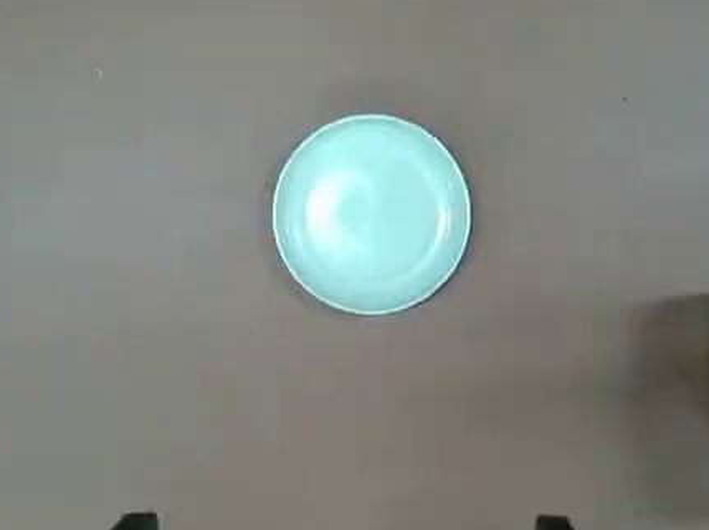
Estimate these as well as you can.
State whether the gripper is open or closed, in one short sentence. The gripper is open, with its two dark tips set wide apart.
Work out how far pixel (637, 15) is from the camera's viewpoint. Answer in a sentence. Its depth is about 665 mm.
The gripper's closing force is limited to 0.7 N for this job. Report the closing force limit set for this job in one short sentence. The closing force limit is 0.7 N.
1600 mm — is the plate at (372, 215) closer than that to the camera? yes
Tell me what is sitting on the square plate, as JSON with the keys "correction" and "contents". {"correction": "the plate is round, not square", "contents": "nothing"}
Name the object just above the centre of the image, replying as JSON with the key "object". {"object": "plate"}
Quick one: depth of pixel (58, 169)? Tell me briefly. Close to 683 mm.
